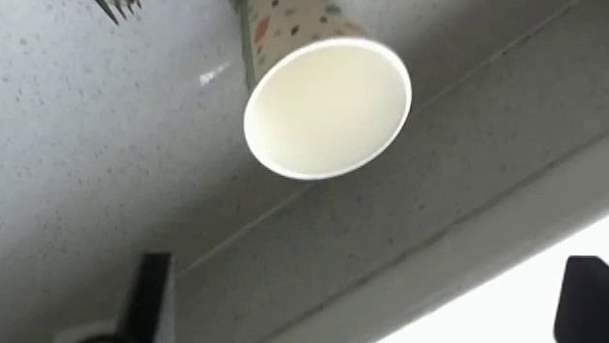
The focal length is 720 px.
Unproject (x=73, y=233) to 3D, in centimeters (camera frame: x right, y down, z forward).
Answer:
(-17.9, 4.8, 53.7)

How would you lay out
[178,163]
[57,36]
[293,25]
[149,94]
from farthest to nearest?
[178,163] → [149,94] → [57,36] → [293,25]

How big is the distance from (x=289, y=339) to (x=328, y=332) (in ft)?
0.108

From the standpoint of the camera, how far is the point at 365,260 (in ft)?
1.628

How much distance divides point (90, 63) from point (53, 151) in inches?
3.04

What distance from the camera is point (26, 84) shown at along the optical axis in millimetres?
445

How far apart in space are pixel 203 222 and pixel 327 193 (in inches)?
3.94

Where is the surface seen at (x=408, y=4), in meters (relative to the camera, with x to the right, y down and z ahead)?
(0.065, -0.106, 0.473)

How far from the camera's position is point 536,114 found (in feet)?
1.555

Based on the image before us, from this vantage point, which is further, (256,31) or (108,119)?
(108,119)

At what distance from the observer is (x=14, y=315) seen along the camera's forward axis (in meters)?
0.583

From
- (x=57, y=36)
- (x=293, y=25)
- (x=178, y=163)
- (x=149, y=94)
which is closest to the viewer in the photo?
(x=293, y=25)

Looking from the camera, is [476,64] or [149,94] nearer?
[149,94]

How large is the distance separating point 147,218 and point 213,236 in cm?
5.9

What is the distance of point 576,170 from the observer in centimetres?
43.5

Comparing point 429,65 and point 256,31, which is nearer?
point 256,31

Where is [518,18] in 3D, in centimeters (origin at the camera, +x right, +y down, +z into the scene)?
(14.1, -10.1, 49.9)

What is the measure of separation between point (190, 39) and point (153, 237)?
180mm

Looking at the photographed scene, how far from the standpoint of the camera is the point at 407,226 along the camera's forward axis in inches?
19.32

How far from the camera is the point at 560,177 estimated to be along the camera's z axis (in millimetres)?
439

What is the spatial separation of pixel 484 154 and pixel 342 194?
113 millimetres

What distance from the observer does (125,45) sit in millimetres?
444

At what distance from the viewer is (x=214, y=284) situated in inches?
22.73
